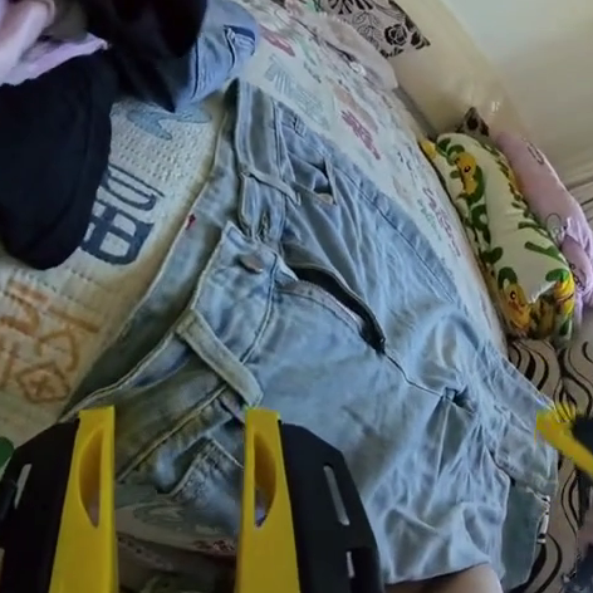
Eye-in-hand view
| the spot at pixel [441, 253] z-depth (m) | 0.78 |
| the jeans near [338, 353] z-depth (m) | 0.27 |
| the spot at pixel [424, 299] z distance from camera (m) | 0.50 |
